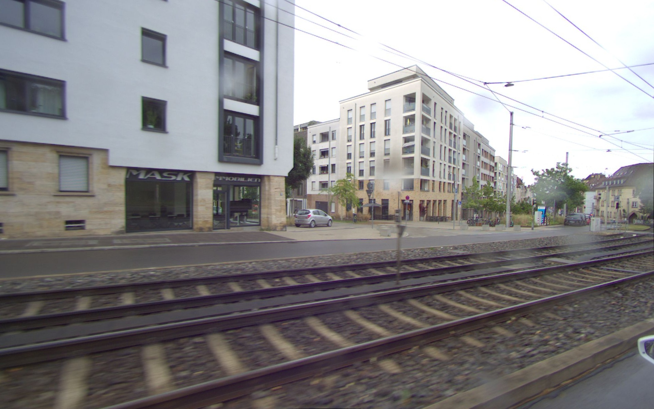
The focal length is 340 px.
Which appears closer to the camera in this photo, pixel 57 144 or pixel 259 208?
pixel 57 144

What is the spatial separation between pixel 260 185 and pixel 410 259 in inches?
507

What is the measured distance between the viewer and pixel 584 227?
24082mm

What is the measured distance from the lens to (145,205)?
76.2 feet

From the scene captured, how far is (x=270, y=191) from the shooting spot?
20919mm

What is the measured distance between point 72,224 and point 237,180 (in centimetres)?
821

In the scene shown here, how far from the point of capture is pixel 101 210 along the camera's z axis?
15.0 metres

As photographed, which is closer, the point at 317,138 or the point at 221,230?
the point at 221,230

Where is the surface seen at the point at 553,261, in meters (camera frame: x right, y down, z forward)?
(5.96, 1.40, 8.91)

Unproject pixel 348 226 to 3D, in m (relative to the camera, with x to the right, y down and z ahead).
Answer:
(1.44, 1.42, 25.26)

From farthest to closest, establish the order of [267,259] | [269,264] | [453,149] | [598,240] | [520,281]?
[453,149], [598,240], [267,259], [269,264], [520,281]

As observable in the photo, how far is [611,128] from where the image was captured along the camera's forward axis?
658 inches

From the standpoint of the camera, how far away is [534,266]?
27.1ft

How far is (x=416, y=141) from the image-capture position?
153 feet

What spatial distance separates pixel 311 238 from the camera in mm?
16208

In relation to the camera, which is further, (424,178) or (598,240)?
(424,178)

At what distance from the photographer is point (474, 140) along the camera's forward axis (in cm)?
7856

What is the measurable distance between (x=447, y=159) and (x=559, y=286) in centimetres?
5590

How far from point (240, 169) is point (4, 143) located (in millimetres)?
9823

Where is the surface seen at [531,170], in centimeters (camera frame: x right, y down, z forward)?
(3050, -525, 5058)

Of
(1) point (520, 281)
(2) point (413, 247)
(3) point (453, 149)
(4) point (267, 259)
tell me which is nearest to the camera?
(1) point (520, 281)

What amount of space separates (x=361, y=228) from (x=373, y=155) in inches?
1197

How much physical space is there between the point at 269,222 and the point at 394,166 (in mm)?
32237
